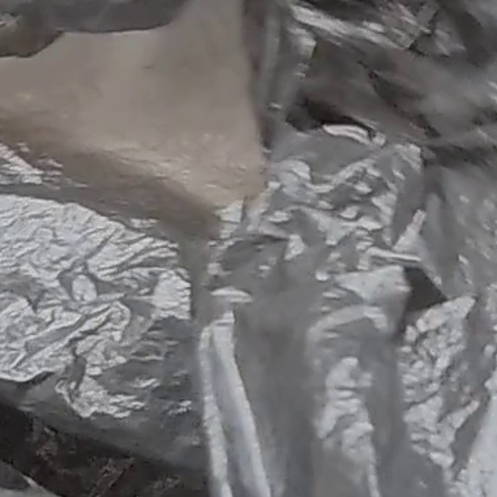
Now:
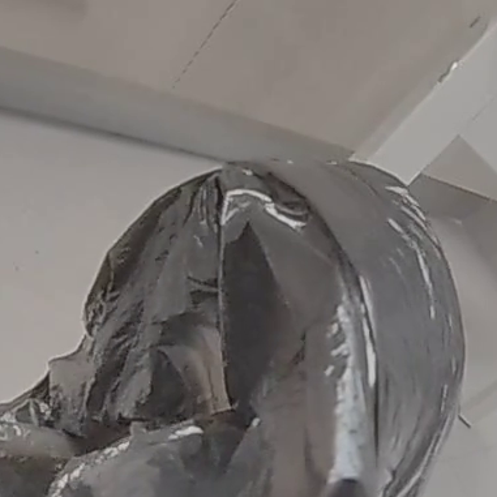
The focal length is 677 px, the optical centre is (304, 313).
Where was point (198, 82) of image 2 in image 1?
out of view
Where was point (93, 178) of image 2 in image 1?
out of view
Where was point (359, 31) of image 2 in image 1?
out of view
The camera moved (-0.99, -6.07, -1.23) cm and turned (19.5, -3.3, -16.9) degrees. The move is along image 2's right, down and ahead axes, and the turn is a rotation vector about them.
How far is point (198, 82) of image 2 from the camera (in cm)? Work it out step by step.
Match in image 1: out of view, so can't triangulate
Depth ≈ 67.5 cm
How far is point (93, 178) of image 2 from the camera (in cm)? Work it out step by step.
Match in image 1: out of view, so can't triangulate
Depth ≈ 69.1 cm
